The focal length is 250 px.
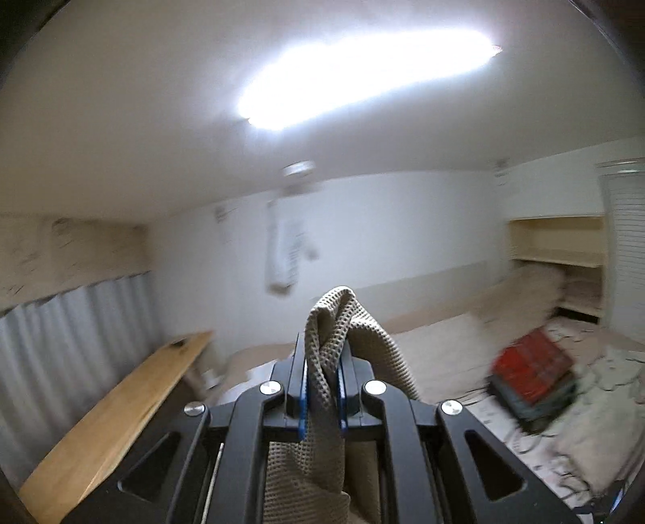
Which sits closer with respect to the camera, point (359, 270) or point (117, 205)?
point (117, 205)

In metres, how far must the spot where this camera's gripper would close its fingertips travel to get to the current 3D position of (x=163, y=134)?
0.62

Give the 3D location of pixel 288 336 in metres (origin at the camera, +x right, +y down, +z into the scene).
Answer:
(-0.170, 0.321, 1.272)

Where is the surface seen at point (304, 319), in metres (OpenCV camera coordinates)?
(-0.081, 0.225, 1.267)

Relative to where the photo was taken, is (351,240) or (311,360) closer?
(311,360)

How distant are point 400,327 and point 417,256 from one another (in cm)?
42.8

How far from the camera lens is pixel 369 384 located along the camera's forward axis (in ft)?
0.27

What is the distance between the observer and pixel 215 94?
372mm

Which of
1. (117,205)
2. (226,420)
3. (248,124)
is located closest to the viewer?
(226,420)

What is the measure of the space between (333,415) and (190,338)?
3.997 feet

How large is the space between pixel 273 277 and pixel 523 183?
1634 mm

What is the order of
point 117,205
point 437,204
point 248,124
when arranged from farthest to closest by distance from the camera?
point 437,204 → point 117,205 → point 248,124

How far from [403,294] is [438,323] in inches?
11.94

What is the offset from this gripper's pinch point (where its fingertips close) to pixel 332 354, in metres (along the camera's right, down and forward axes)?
(0.005, -0.001, -0.027)

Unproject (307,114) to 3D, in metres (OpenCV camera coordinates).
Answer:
(-0.033, -0.420, 0.545)

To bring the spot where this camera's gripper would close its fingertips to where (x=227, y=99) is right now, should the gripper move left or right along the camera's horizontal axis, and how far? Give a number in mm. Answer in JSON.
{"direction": "left", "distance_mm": 197}

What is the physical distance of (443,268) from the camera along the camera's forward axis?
4.287ft

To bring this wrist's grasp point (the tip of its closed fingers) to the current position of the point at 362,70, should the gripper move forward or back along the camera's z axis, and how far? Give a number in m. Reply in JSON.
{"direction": "forward", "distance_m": 0.252}

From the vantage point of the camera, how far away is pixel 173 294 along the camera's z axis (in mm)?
1203

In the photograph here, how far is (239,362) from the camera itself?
3.453ft

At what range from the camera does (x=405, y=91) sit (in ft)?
1.54

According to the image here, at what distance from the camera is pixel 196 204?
1.10 m

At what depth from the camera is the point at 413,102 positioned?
52.3 centimetres

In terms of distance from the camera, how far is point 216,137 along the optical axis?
1.801 ft

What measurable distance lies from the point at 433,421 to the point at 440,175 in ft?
4.97

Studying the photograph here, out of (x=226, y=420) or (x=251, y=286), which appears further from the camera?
(x=251, y=286)

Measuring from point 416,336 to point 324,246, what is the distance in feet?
2.05
